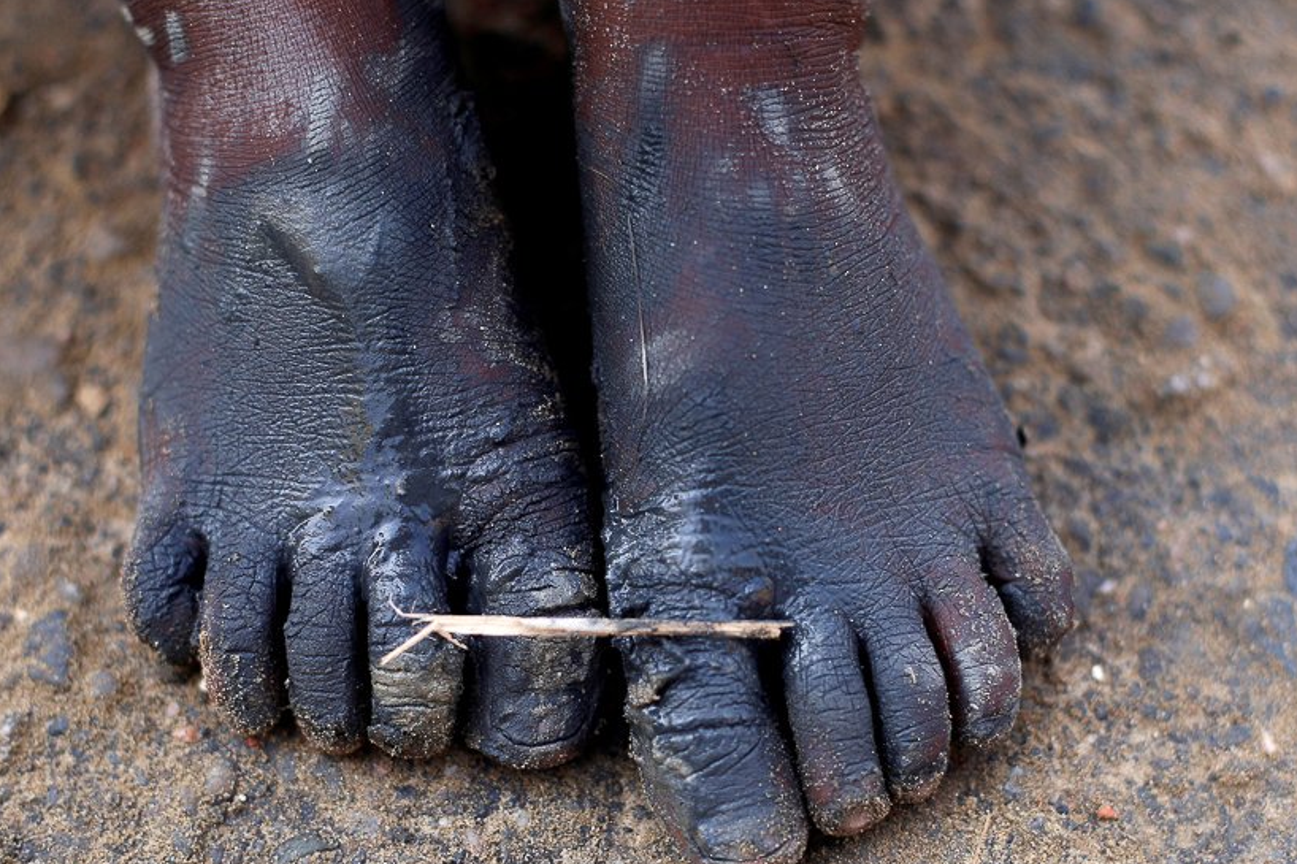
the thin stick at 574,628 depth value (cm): 28.0
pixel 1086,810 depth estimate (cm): 29.3
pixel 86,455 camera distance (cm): 34.9
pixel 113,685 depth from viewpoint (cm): 31.2
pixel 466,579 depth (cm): 29.3
